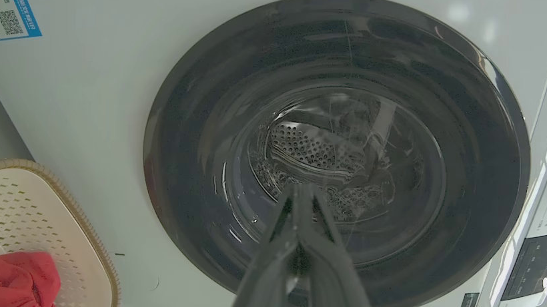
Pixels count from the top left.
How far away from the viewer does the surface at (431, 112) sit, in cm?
Maybe 35.1 cm.
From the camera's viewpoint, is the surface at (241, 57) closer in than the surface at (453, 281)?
yes
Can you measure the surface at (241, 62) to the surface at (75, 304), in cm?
43.3 cm
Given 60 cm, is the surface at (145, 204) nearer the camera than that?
yes
